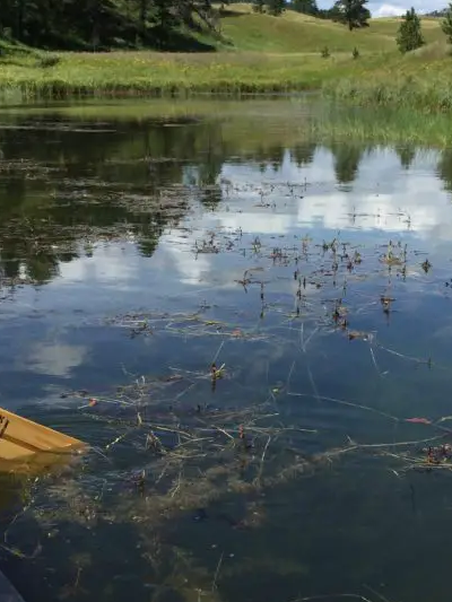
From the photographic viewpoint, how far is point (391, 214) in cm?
1090

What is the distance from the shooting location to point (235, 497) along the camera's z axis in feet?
12.5

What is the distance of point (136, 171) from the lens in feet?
49.9

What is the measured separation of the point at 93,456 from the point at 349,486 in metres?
1.33

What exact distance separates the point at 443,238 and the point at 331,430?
5477 millimetres

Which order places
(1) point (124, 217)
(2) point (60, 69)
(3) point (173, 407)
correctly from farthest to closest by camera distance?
1. (2) point (60, 69)
2. (1) point (124, 217)
3. (3) point (173, 407)

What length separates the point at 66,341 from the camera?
5.92 metres

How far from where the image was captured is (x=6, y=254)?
8692mm

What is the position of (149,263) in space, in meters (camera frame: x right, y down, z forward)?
(-0.76, -0.37, 8.25)

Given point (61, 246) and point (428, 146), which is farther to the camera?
point (428, 146)

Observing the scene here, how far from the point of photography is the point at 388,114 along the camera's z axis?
2249cm

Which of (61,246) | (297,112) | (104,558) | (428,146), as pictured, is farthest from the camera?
(297,112)

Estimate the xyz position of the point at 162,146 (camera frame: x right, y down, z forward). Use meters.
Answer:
(-1.50, -3.70, 19.61)

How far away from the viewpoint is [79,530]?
358cm

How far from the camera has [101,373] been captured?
17.4 ft

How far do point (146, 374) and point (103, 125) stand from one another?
67.8 ft

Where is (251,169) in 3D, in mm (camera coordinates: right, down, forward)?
(510, -2559, 15858)

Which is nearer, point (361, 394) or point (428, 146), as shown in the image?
point (361, 394)

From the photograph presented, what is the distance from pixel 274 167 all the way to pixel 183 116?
14.3 m

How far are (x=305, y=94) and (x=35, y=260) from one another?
137 ft

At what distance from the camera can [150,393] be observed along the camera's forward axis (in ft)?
16.3

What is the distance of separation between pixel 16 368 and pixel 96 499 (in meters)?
1.85

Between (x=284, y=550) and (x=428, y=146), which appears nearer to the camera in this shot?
(x=284, y=550)
